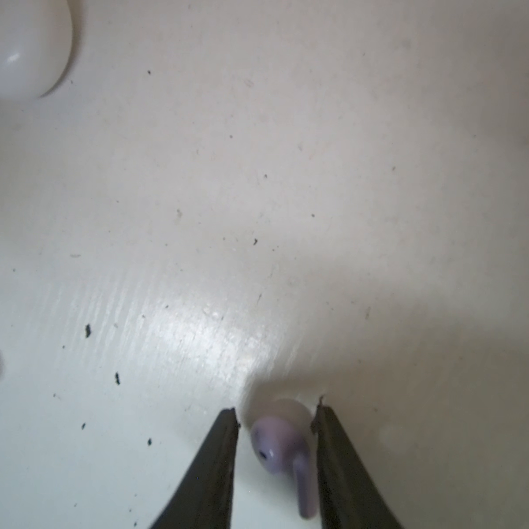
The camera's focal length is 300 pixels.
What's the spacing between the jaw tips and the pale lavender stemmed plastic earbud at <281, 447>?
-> 0.6 cm
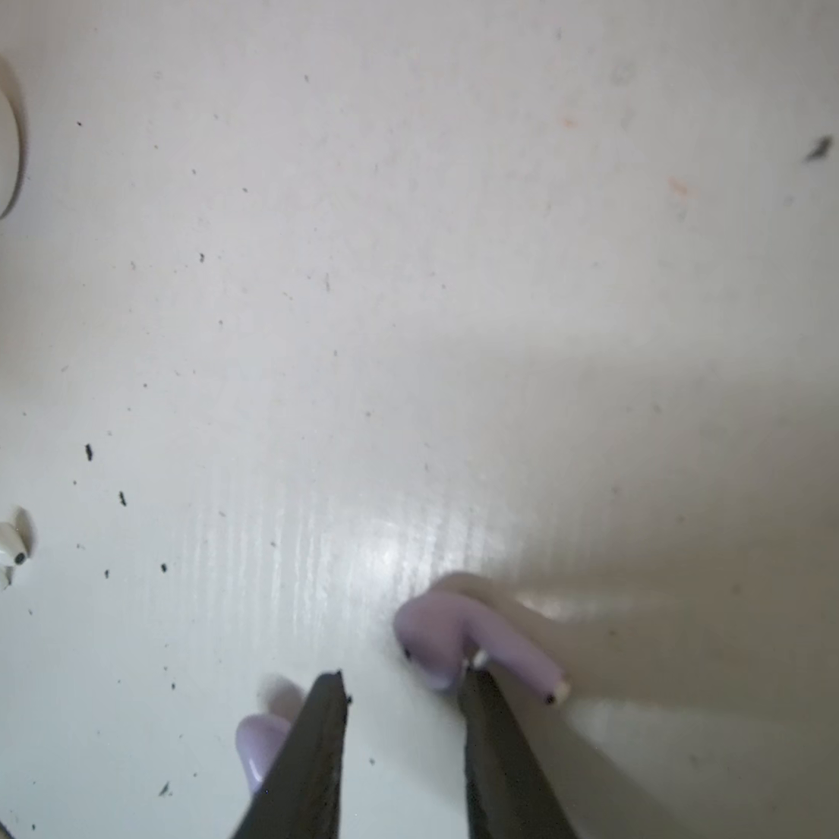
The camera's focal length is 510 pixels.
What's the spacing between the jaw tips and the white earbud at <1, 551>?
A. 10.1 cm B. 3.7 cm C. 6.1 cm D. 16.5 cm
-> D
